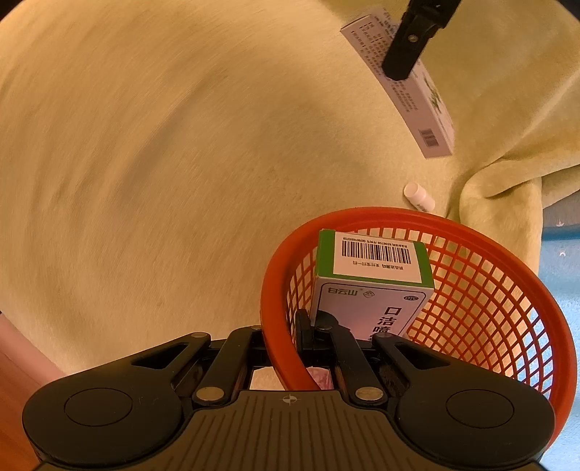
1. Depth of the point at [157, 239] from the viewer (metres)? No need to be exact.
0.21 m
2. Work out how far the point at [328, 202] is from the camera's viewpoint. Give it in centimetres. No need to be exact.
28 cm
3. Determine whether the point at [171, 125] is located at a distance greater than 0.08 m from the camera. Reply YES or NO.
YES
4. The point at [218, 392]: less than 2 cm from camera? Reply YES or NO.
NO
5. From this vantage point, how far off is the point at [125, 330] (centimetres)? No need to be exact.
20 cm
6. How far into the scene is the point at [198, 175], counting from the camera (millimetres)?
223 mm
